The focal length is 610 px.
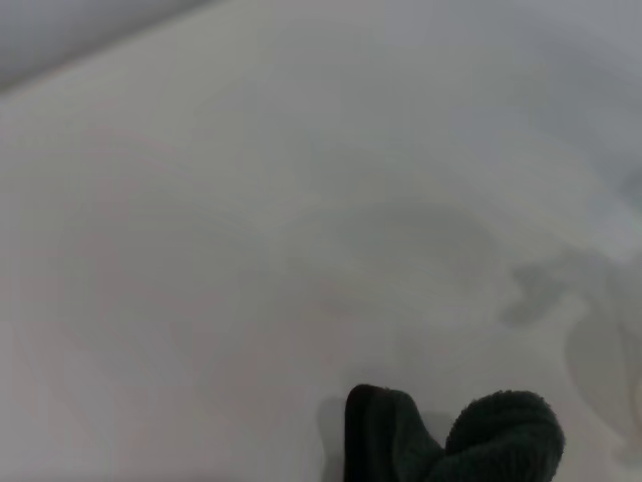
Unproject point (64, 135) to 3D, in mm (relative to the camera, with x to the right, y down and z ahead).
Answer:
(-121, -53, 298)

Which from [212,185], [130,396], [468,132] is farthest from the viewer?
[468,132]

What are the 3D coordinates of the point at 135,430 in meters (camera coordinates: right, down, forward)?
(-0.063, 0.066, 0.218)

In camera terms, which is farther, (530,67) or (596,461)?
(530,67)

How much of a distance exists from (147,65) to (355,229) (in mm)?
152

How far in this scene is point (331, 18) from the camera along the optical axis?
0.409 meters

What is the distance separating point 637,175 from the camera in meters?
0.369

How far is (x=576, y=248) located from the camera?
320 millimetres

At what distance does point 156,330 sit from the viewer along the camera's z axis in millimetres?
243

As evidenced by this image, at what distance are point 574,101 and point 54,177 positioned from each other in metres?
0.319

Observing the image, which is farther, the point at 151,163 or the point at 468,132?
the point at 468,132

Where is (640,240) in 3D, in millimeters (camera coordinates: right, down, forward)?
(176, -2, 333)

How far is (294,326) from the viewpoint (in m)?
0.257

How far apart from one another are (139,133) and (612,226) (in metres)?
0.255

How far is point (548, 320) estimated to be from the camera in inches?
11.27

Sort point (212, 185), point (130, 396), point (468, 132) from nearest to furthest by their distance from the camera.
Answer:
point (130, 396) < point (212, 185) < point (468, 132)

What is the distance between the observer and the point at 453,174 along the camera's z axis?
1.106 feet

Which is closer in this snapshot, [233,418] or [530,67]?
[233,418]

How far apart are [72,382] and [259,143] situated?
154 mm

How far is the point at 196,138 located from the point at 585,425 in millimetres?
224

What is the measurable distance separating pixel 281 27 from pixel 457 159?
0.143 metres

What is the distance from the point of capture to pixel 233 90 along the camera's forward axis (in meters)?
0.343

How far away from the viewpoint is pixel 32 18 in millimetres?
307
